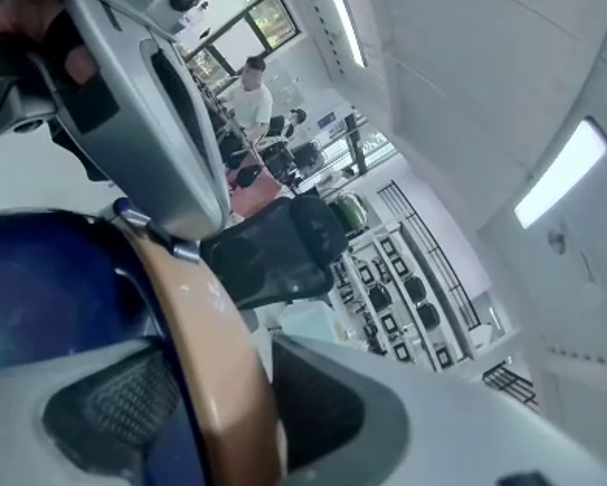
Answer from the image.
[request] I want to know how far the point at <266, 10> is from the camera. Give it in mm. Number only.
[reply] 2733
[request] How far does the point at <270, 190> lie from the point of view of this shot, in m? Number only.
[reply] 2.38
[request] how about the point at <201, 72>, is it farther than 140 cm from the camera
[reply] Yes
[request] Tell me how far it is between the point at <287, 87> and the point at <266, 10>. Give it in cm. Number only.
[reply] 145
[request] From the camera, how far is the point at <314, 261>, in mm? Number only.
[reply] 1037
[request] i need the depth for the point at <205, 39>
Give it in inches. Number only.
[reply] 108
